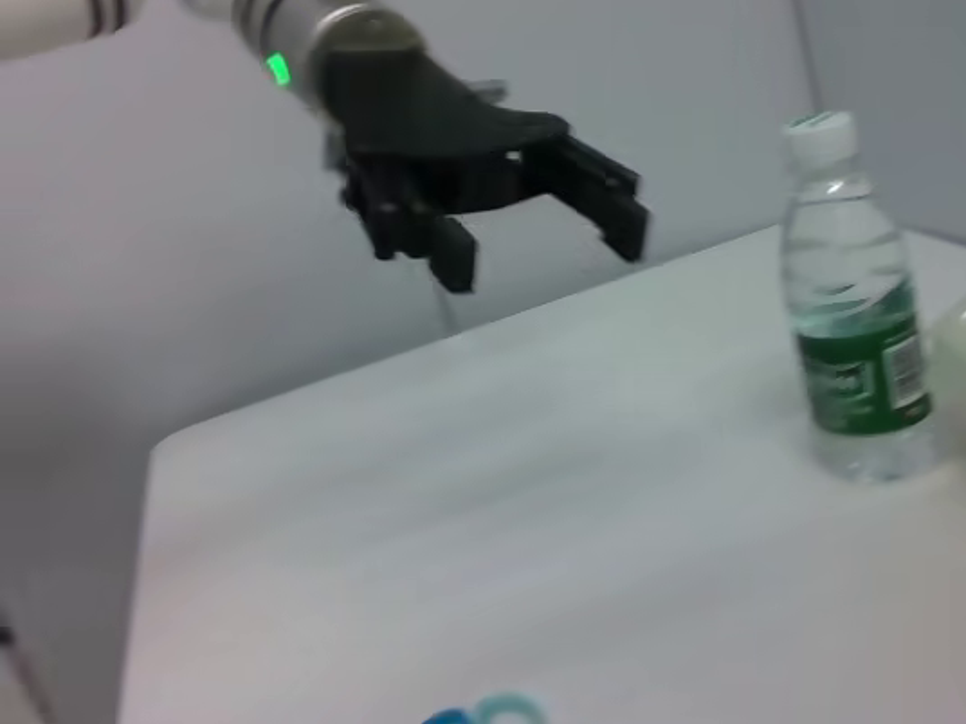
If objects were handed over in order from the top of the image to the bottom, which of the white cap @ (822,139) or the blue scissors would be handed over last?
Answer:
the blue scissors
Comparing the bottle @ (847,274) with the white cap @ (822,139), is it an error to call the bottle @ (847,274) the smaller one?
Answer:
yes
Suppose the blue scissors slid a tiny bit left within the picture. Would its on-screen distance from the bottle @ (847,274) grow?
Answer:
yes
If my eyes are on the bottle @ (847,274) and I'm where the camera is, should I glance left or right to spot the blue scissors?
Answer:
left
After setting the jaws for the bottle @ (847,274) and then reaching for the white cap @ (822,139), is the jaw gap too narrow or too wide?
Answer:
too wide
